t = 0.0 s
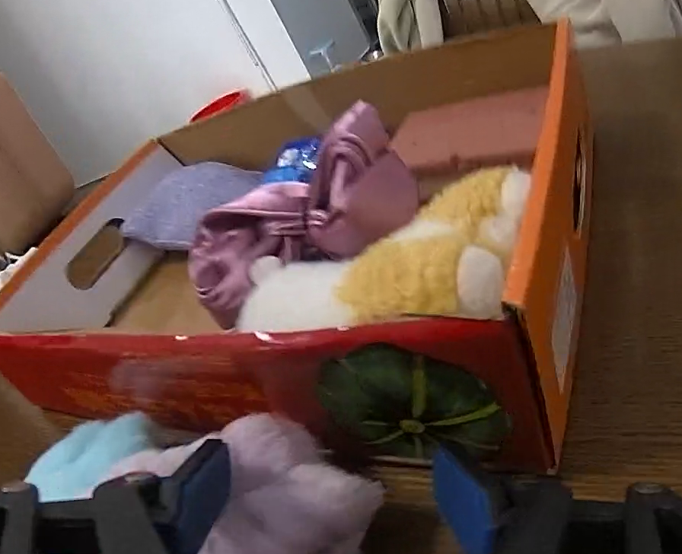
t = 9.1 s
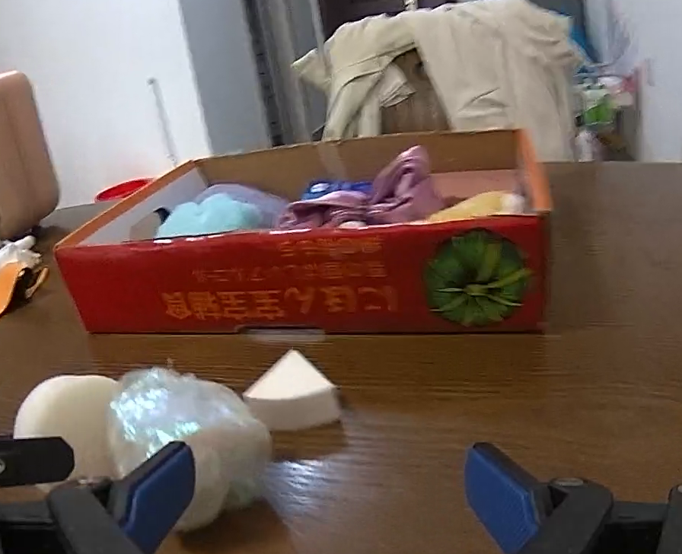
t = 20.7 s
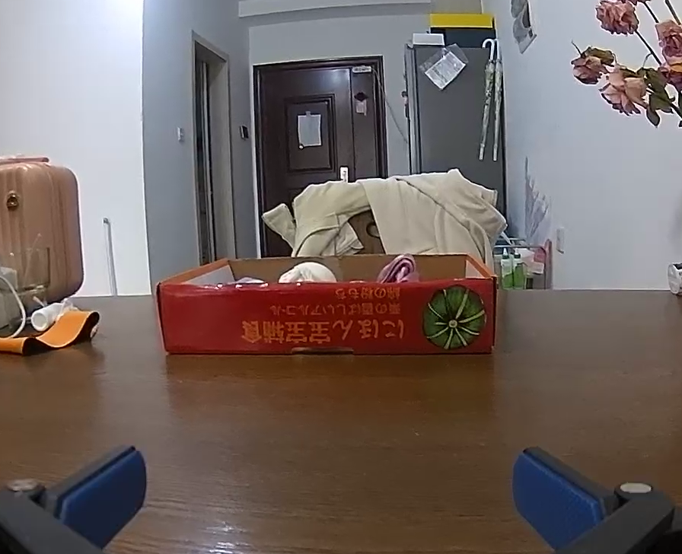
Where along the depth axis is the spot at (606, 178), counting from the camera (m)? 1.476
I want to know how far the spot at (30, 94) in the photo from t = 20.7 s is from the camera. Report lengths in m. 2.954
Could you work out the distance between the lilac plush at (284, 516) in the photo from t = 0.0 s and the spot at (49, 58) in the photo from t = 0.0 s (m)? 3.930
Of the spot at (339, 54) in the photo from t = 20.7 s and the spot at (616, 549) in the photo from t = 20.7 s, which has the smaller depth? spot at (616, 549) in the photo from t = 20.7 s
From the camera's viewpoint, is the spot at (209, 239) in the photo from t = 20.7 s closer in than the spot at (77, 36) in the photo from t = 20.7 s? No.
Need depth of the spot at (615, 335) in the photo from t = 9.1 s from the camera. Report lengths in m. 0.292
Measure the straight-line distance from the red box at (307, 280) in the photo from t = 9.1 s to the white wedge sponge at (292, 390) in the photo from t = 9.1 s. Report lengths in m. 0.080
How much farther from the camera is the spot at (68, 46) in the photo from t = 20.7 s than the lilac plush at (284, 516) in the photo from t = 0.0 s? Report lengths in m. 2.765
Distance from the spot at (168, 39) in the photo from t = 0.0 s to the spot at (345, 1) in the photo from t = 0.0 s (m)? 1.096
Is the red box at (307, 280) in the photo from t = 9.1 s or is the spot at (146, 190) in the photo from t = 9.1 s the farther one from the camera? spot at (146, 190) in the photo from t = 9.1 s
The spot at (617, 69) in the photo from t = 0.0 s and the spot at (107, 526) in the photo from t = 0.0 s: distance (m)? 0.407
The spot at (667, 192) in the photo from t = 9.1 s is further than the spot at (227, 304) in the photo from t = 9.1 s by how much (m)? 0.132
